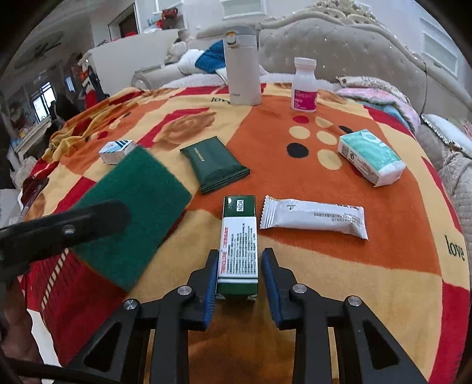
> If a flashlight at the pouch were aimed straight at the white snack wrapper, which way across the photo would its beam point, left or right?
Right
> Which edge of the image, right or left, should be trimmed inward to remove the white snack wrapper while keeping the sponge?
Right
> Suppose the tissue pack gets flicked horizontally so it leaves the picture as soon as possible. Does it go right or left?
Right
> If a scanner read this picture from top to bottom, which of the pouch or the flask would get scanned last?
The pouch
> For a time-of-flight sensor at the lens, would the sponge or the flask return its echo later? Answer the sponge or the flask.
The flask
> Suppose the robot is aiming for the pouch but is positioned above the tissue pack by mistake. To fix this, should it move left or right?
Left
